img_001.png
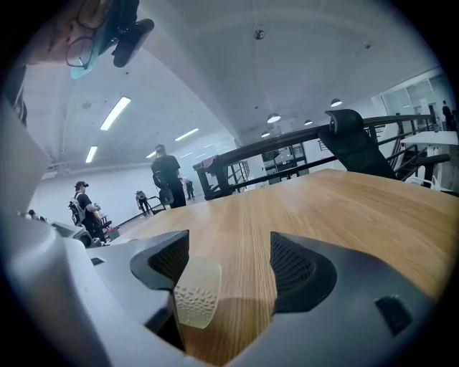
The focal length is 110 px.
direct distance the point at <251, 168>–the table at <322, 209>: 577.5 centimetres.
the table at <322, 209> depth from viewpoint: 22.3 centimetres.
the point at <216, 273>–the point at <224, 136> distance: 535.7 centimetres.
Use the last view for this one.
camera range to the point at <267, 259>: 15.4 centimetres.
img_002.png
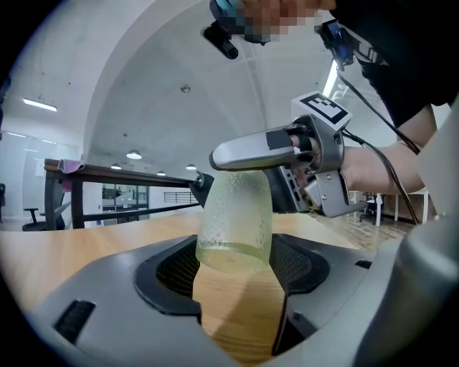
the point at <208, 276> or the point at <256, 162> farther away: The point at <208, 276>.
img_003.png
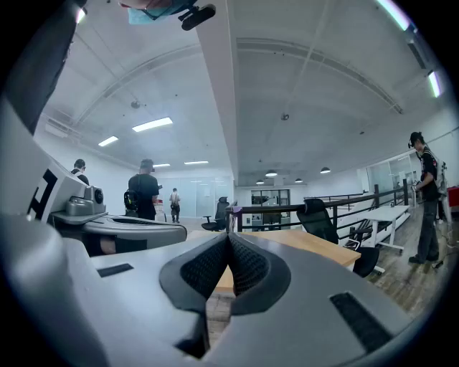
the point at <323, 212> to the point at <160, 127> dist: 476.8 centimetres.
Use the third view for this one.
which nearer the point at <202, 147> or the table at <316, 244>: The table at <316, 244>.
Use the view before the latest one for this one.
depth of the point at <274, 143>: 9.4 centimetres.
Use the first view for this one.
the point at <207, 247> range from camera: 23.0 centimetres.
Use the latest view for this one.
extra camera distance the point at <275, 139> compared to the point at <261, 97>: 166.6 centimetres.
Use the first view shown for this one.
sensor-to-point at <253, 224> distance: 27.7 centimetres.
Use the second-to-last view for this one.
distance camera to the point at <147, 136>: 346.7 centimetres.
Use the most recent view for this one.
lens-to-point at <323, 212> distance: 109.5 centimetres.
